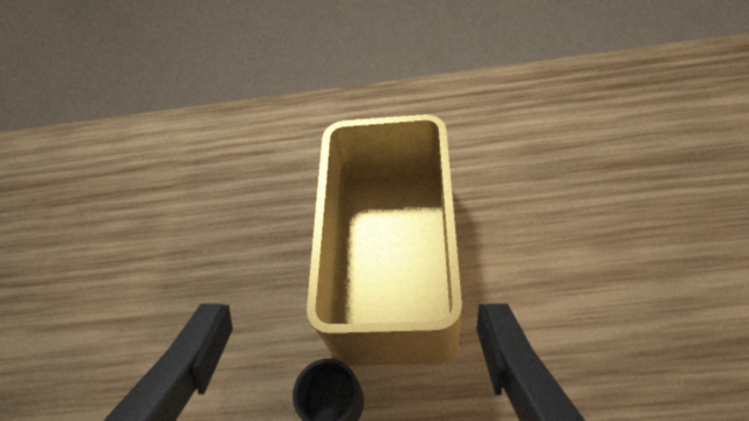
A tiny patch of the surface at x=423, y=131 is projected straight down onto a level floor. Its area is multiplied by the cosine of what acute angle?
90°
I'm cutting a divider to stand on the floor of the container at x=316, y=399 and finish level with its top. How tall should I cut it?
2.2 cm
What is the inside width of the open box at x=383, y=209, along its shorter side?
7.0 cm
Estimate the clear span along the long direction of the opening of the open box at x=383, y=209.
13.3 cm
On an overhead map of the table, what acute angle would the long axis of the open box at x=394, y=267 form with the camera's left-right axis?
89°
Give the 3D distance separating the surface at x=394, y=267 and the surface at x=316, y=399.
9.5 cm
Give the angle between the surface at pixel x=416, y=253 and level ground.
0°
